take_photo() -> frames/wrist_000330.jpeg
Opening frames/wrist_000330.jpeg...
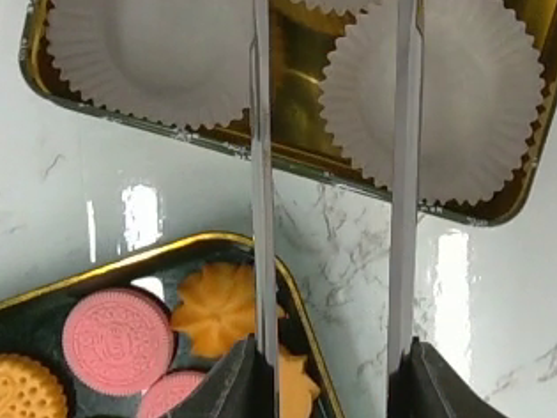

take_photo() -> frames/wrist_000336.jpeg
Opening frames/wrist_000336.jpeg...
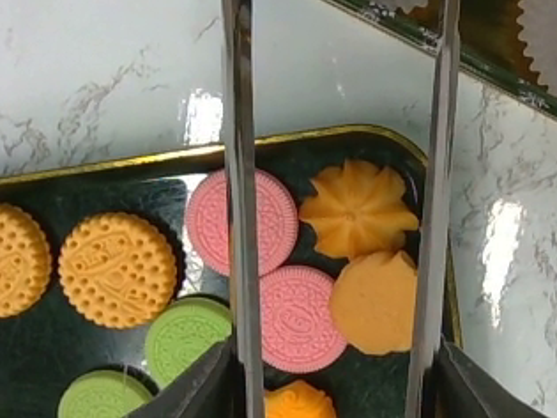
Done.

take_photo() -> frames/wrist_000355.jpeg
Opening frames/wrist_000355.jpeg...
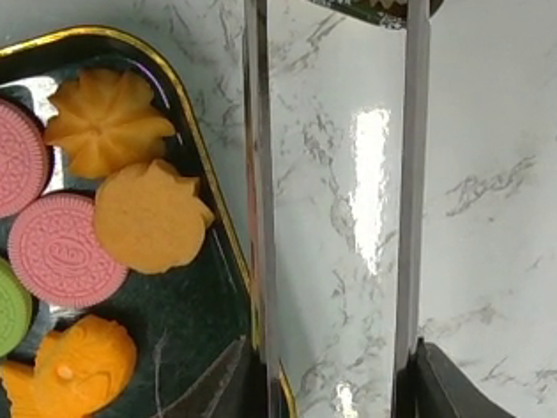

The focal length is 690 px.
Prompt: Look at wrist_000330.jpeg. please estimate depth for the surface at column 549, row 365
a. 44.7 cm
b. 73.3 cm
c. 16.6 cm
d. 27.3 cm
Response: d

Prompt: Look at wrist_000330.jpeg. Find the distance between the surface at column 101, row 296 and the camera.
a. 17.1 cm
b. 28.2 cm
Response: b

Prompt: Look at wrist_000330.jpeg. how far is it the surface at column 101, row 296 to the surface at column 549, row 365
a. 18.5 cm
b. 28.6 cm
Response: a

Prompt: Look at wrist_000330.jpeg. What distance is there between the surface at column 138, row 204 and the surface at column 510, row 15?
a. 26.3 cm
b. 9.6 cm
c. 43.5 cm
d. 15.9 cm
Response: d

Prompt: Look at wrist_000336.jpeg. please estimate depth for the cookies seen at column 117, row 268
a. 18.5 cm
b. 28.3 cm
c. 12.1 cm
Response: b

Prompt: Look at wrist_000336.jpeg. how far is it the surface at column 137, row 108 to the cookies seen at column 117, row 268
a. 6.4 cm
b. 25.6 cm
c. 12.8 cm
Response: a

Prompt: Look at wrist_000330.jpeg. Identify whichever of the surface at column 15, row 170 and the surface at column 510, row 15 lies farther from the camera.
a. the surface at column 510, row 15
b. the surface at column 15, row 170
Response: b

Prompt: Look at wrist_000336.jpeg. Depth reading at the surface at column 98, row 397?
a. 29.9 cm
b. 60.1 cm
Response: a

